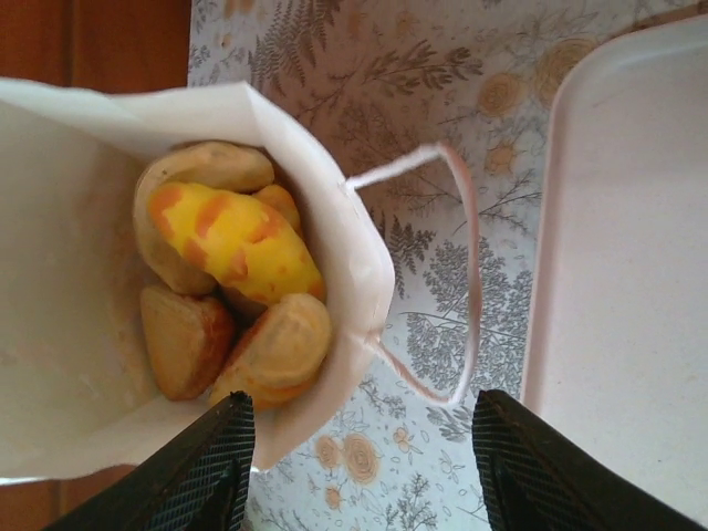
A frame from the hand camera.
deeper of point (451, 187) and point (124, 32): point (124, 32)
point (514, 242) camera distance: 254mm
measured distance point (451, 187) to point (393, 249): 64mm
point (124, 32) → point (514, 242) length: 602mm
